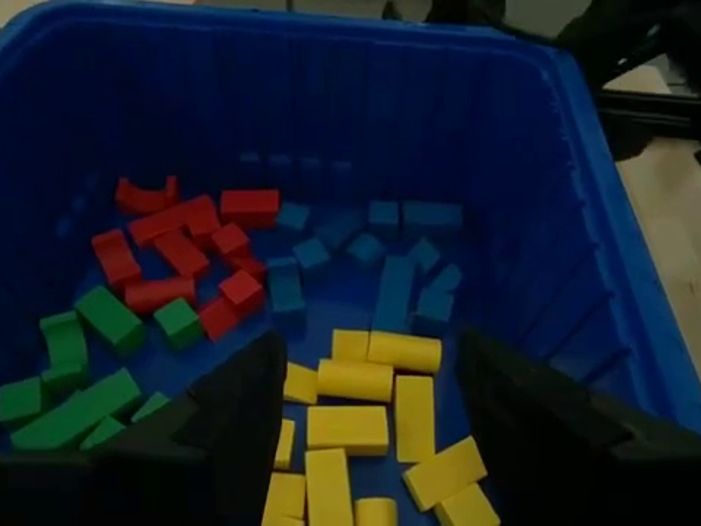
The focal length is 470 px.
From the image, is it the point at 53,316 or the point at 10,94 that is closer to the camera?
the point at 10,94

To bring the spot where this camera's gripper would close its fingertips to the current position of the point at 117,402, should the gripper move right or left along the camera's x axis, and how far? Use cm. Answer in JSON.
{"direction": "left", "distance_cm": 18.9}

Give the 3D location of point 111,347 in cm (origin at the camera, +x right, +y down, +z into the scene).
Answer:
(-20.6, 7.2, 39.6)

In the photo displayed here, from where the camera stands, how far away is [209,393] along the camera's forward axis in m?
0.071

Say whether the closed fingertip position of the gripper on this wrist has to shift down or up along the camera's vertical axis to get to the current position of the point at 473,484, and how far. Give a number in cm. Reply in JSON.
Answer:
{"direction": "down", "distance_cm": 13.7}

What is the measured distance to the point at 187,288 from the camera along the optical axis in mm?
431

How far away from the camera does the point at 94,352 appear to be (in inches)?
15.98

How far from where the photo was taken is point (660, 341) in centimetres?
21.1

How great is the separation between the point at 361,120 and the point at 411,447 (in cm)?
28.1

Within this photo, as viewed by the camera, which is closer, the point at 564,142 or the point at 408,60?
the point at 564,142

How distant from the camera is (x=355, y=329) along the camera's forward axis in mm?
435

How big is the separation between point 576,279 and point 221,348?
292 mm

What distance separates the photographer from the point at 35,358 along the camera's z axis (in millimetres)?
392

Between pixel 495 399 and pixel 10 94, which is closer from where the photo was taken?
pixel 495 399

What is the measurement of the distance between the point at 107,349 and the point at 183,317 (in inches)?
2.90

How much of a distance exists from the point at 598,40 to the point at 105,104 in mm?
441

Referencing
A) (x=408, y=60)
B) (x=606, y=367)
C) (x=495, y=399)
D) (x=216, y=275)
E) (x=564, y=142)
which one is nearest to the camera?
(x=495, y=399)

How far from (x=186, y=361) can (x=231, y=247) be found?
116mm

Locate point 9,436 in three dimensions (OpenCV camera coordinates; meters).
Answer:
(-0.267, 0.136, 0.354)

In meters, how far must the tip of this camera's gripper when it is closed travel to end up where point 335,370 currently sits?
0.284

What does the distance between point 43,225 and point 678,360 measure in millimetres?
450

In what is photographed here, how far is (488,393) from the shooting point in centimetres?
9.0

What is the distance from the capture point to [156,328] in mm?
426

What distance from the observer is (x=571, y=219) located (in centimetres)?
28.2

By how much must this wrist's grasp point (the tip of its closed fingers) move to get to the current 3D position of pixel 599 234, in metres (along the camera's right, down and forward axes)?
(0.127, -0.035, 0.148)

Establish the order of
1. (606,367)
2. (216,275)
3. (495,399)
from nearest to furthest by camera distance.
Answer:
(495,399), (606,367), (216,275)

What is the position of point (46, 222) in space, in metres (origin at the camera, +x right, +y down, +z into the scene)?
(-0.263, -0.035, 0.395)
